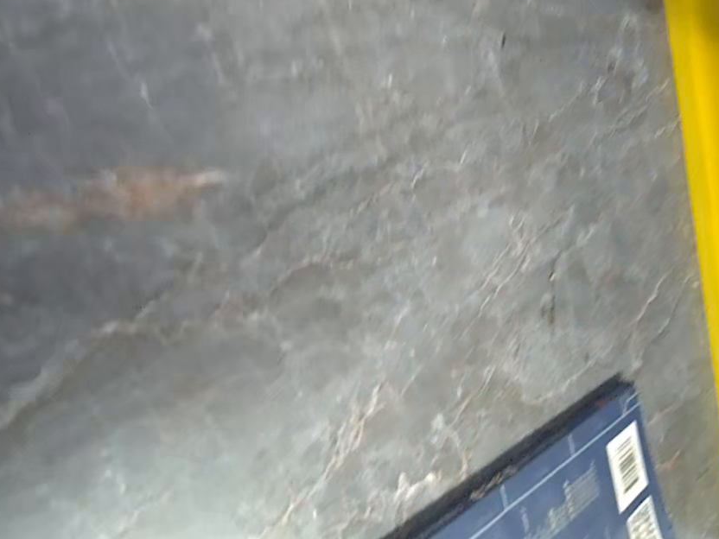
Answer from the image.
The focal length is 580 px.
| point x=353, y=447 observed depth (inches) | 7.6 |
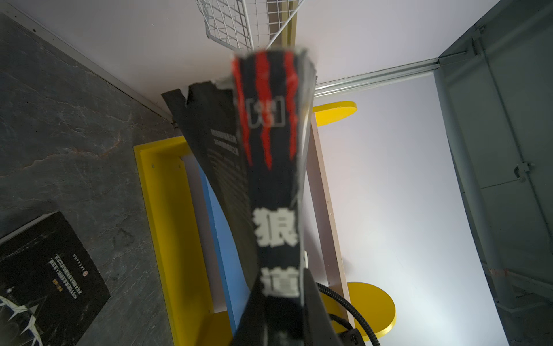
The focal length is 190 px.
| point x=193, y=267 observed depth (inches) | 22.2 |
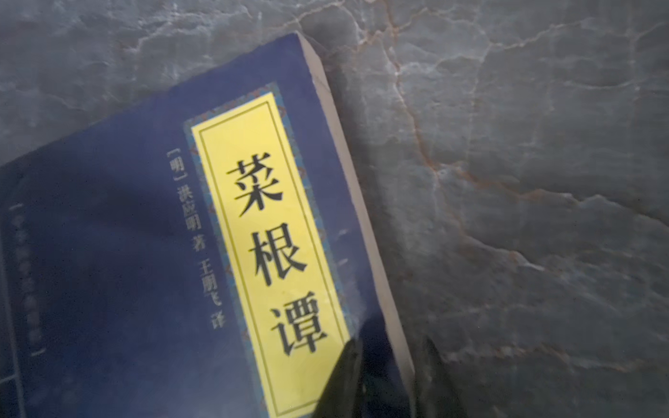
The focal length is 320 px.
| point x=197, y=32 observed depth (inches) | 5.5 |
